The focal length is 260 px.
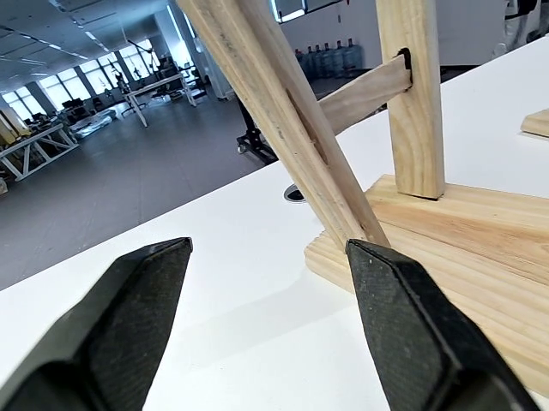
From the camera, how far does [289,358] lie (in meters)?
0.198

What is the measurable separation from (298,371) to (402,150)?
207 mm

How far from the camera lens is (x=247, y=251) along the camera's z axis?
31.5 cm

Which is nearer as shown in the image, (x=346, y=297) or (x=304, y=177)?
(x=304, y=177)

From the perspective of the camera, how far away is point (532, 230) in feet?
0.607

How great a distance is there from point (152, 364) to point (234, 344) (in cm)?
16.6

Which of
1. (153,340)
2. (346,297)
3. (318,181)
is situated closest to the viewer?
(153,340)

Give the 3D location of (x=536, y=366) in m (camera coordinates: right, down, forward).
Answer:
(0.134, 0.073, 0.130)

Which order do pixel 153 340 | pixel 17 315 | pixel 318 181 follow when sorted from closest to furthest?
pixel 153 340 < pixel 318 181 < pixel 17 315

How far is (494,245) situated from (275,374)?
0.184 metres

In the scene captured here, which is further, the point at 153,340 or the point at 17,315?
the point at 17,315

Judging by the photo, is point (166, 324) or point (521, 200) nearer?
point (166, 324)

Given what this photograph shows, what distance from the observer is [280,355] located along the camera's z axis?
20.3 cm

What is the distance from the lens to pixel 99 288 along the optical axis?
0.198 feet

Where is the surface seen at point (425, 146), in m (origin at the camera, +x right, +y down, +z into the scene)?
(0.127, -0.065, 0.222)

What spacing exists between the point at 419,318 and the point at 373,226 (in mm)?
131

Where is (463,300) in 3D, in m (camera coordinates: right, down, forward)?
(0.118, 0.048, 0.163)

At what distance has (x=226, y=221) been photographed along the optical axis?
38.3cm

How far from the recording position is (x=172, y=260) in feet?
0.271

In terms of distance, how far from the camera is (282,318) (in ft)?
0.745

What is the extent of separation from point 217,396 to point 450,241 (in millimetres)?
211

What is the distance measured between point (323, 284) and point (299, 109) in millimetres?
162

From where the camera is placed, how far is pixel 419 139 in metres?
0.222
